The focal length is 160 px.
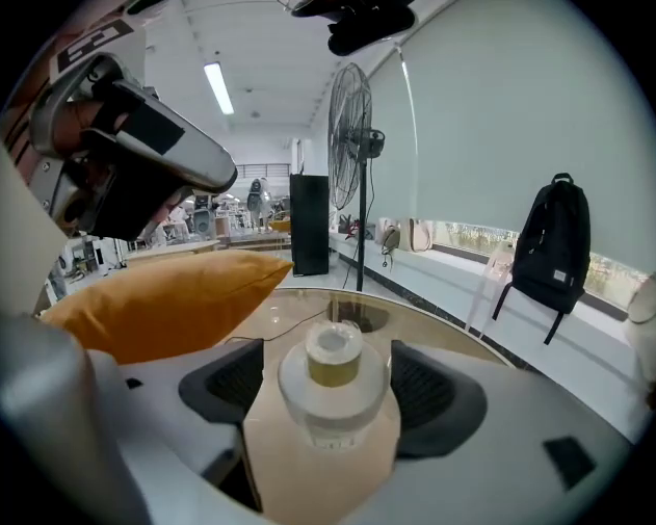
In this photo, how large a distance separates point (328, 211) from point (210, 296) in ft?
4.601

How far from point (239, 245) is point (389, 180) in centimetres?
279.8

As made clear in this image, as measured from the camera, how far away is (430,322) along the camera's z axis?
0.690 feet

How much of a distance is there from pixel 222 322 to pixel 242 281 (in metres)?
0.050

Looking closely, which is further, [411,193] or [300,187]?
[300,187]

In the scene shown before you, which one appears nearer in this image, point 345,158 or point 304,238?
point 345,158

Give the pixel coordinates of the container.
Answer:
(331,396)

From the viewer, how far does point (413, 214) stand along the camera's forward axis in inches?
44.58

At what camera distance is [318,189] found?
136.2 cm

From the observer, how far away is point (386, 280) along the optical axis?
1287 millimetres

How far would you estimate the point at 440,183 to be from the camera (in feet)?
2.791

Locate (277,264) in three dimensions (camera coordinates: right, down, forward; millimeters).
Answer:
(-62, 2, 184)

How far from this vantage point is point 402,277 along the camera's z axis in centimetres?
107.9

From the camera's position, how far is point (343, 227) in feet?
7.070

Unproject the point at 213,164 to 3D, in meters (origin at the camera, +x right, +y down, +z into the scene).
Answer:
(-0.067, -0.058, 0.072)

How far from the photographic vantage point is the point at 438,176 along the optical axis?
853 mm

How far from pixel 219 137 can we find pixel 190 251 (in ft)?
10.301

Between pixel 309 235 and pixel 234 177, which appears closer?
pixel 234 177
